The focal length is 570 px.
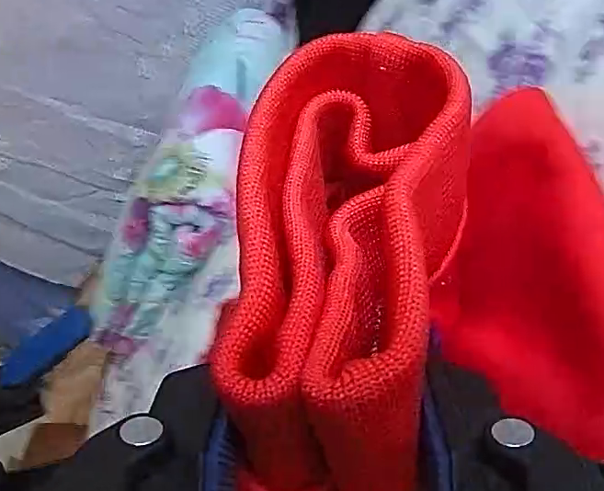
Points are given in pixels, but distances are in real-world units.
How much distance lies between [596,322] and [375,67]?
65mm

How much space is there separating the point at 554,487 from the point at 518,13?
0.21m

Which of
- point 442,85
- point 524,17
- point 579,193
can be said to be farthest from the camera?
point 524,17

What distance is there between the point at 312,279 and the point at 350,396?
0.02m

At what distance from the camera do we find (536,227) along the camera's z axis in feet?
0.40

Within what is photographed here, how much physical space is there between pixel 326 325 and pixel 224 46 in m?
0.76

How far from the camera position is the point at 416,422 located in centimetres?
8.2

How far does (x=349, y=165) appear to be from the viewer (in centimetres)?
9.3

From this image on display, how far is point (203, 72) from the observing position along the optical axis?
74.0 cm

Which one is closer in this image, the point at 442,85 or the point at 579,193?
the point at 442,85

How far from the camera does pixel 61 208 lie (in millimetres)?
1157

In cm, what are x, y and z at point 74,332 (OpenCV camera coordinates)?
(-10.3, 4.1, 24.2)

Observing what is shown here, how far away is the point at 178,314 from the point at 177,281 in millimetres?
55

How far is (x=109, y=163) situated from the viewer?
3.532ft

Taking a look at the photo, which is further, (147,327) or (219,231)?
(147,327)

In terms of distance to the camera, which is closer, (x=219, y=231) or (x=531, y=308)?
(x=531, y=308)

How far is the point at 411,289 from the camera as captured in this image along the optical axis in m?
0.08

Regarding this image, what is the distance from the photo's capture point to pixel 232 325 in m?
0.08

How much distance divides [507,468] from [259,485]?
3.9 centimetres

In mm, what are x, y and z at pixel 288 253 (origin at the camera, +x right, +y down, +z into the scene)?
(-2, 1, 87)

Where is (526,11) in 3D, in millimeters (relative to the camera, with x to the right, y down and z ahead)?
(94, -96, 209)

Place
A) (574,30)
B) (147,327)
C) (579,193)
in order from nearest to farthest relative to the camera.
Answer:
(579,193) → (574,30) → (147,327)

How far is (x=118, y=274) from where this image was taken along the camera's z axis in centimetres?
72.0
